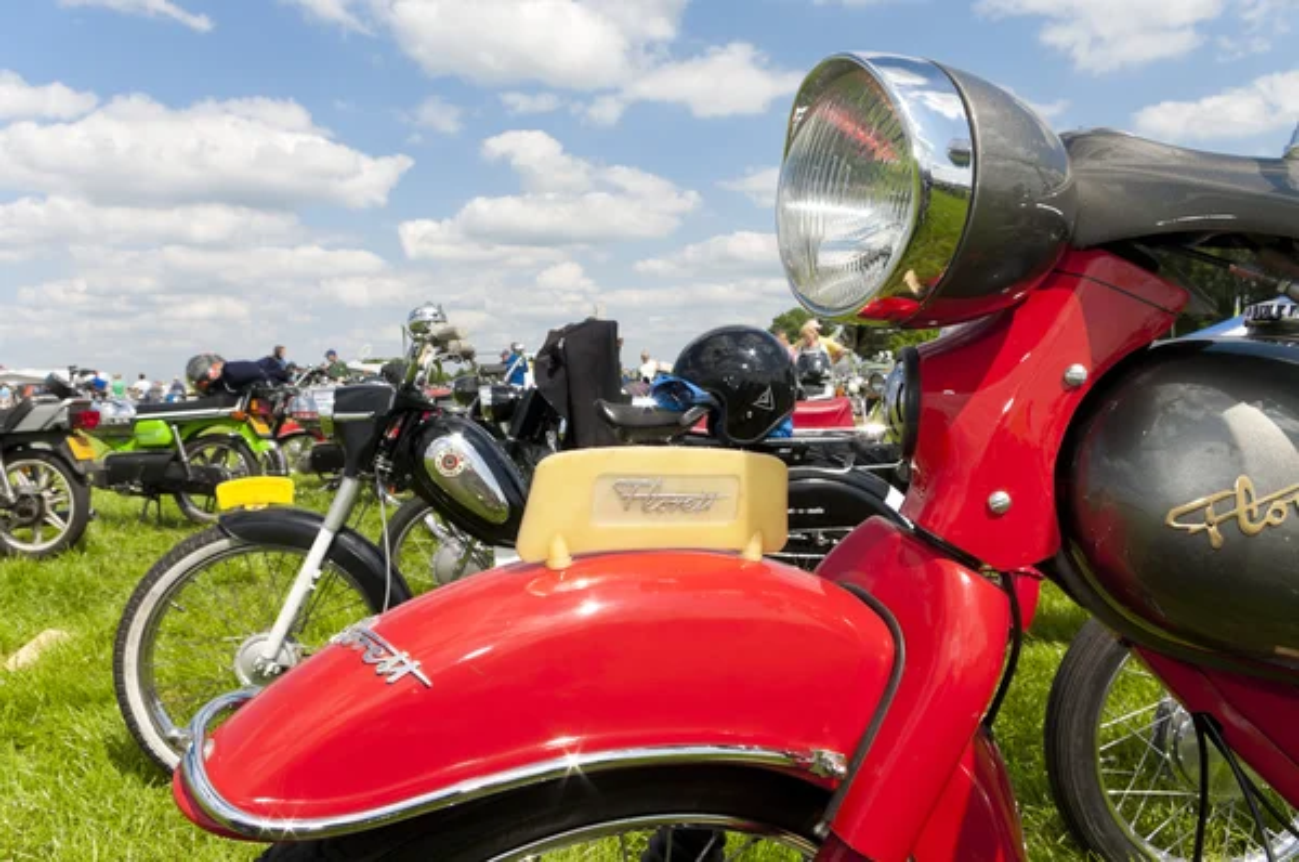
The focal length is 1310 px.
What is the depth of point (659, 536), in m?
1.27
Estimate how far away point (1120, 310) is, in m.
1.25
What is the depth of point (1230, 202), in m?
1.23
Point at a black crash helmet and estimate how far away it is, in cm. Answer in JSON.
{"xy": [741, 380], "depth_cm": 286.1}
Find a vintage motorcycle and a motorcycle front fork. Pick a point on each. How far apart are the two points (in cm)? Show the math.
Vintage motorcycle: pixel (444, 507), depth ~ 259.6 cm
Motorcycle front fork: pixel (308, 575), depth ~ 230.3 cm
Offset across the image ~ 21.9 cm
Depth offset = 259.6 - 230.3 = 29.3 cm
Total distance = sqrt(offset across the image**2 + depth offset**2) = sqrt(21.9**2 + 29.3**2) = 36.6 cm
